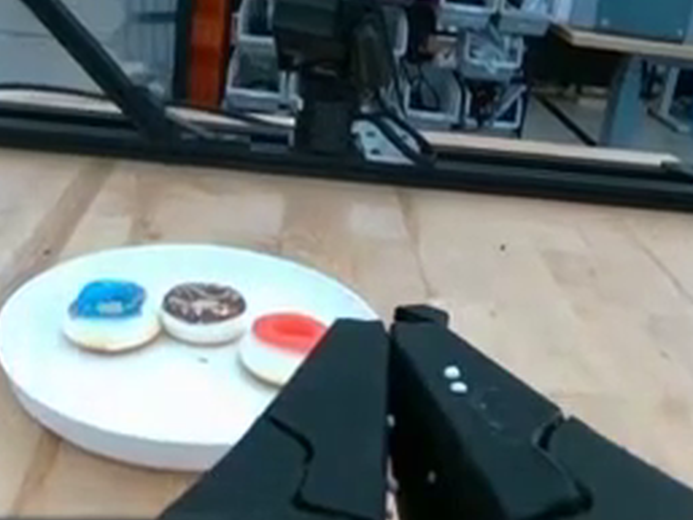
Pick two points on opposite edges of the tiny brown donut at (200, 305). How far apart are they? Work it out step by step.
Real size ≈ 4.3 cm
Edges: (163, 313), (244, 313)
Size in pixels = 244 − 163 = 81 px
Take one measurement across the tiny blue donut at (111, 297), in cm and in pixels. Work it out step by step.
Real size ≈ 3.6 cm
Edges: (74, 300), (144, 300)
Size in pixels = 144 − 74 = 70 px
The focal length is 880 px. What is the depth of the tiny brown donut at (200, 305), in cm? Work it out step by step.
Depth = focal length × real size ÷ size in pixels = 880 × 4.3 ÷ 81 = 46.7 cm
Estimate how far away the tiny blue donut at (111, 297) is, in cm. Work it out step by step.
Depth = focal length × real size ÷ size in pixels = 880 × 3.6 ÷ 70 = 45.3 cm
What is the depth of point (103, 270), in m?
0.490
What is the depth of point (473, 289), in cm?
55.9
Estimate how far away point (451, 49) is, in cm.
212.2
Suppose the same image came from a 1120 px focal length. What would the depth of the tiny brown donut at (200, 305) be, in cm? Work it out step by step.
Depth = focal length × real size ÷ size in pixels = 1120 × 4.3 ÷ 81 = 59.5 cm
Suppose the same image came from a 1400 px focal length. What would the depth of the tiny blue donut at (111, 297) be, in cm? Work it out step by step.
Depth = focal length × real size ÷ size in pixels = 1400 × 3.6 ÷ 70 = 72.0 cm
